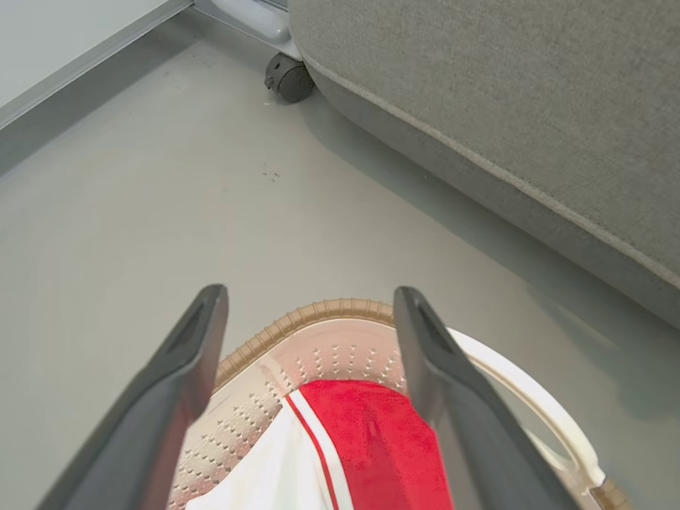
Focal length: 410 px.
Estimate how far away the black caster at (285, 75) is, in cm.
48.1
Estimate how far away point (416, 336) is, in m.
0.089
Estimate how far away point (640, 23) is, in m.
0.195
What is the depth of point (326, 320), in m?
0.238
